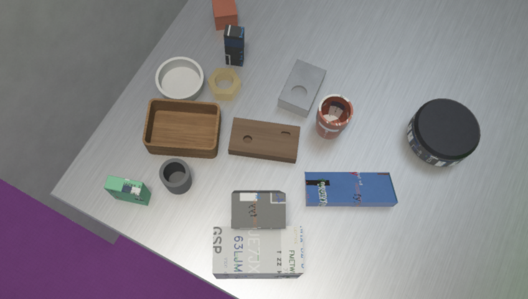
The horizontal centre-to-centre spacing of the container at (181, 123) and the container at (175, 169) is 2.6 inches.
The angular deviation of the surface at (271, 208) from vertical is 73 degrees.
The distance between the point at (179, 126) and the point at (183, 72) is 3.1 inches.
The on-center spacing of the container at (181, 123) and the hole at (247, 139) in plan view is 3.3 inches.
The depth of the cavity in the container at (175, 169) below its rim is 1.3 inches.
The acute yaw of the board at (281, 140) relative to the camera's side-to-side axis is 8 degrees.
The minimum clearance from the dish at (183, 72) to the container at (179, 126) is 0.3 inches.
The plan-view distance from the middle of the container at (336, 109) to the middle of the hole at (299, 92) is 2.2 inches.
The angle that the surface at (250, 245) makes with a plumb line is 90 degrees.
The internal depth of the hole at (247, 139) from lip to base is 0.3 inches.
